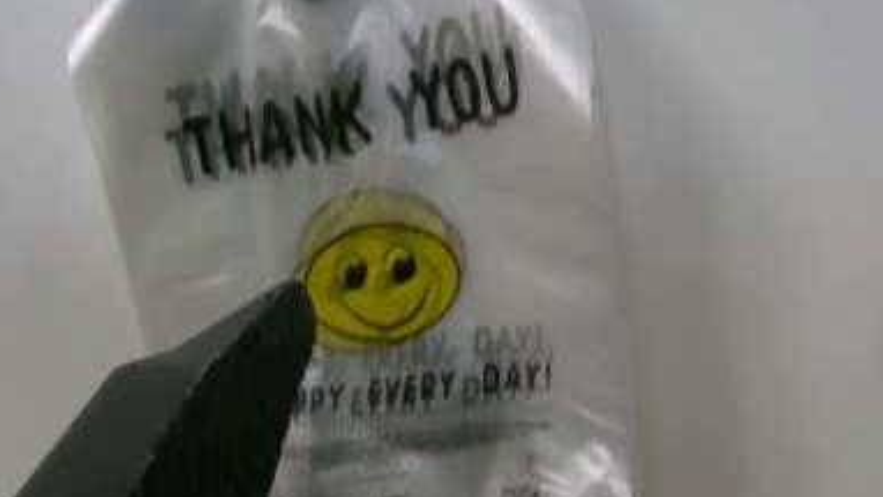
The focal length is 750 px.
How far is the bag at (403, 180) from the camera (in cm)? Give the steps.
True size ≈ 32.1 cm
Edge pixels: (114, 220), (602, 153)
Size in pixels = sqrt((602 - 114)^2 + (220 - 153)^2) = 493 px
Depth = focal length * true size / size in pixels = 750 * 32.1 / 493 = 48.8 cm
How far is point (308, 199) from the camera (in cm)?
48.3
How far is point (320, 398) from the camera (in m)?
0.503
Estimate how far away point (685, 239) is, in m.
0.514
